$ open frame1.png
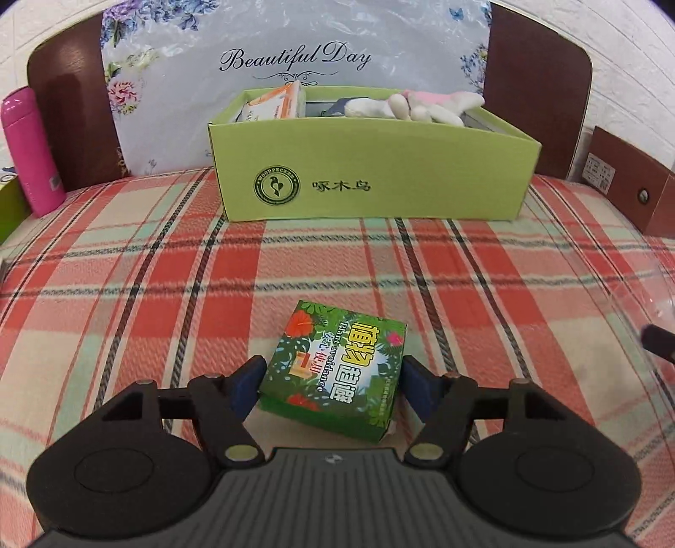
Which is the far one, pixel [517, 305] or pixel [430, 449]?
pixel [517, 305]
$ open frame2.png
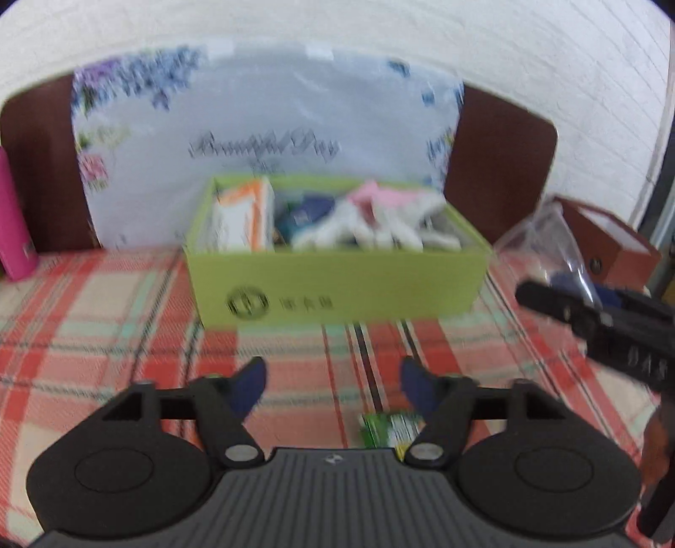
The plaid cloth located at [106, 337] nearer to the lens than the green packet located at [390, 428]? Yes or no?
no
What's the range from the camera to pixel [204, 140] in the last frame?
12.1 inches
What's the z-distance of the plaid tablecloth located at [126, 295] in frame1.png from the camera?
7.6 inches
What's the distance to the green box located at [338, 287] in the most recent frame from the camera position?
10.4 inches
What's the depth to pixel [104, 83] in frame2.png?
8.9 inches
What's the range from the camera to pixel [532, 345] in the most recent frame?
12.2 inches
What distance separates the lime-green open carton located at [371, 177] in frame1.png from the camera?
9.2 inches
